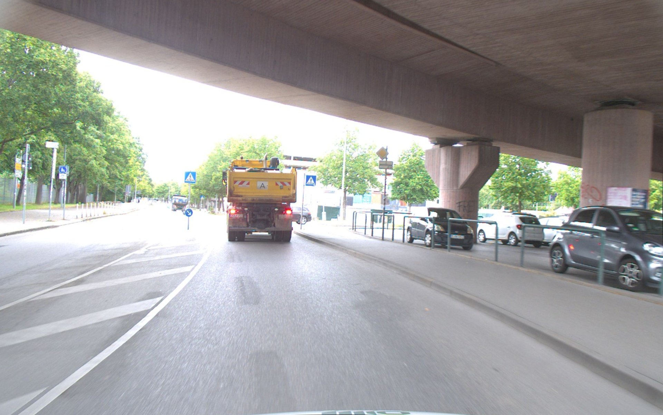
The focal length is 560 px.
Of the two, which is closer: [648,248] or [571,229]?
[648,248]

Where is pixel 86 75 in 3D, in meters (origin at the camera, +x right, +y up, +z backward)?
(-16.76, 8.23, -37.37)

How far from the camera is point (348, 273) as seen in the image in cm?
1227

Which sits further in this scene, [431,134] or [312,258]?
[431,134]

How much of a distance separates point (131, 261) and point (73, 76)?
2039cm

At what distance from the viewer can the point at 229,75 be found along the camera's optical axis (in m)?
19.2

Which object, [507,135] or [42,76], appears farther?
[42,76]

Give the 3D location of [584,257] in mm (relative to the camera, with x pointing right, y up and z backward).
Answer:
(5284, -1077, -11898)

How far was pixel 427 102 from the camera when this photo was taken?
79.8 feet

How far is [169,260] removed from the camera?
14.3 m

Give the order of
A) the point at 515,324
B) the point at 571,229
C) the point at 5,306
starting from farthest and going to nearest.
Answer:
the point at 571,229 → the point at 5,306 → the point at 515,324

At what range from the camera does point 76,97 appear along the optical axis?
35708 mm

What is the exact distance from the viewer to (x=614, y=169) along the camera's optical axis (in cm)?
1728

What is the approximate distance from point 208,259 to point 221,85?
8547mm

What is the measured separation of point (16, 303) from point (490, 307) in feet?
22.7

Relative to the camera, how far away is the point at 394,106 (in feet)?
75.9

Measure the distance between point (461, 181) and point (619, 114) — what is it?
10.6m

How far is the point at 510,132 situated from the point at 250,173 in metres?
12.9

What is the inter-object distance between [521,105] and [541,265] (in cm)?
1530

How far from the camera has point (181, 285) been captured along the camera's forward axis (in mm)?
10235

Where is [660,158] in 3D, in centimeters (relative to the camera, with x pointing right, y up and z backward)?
(1930, 260, -3324)

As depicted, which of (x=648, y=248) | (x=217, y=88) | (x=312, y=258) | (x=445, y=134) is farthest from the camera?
(x=445, y=134)

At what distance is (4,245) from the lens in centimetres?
1802
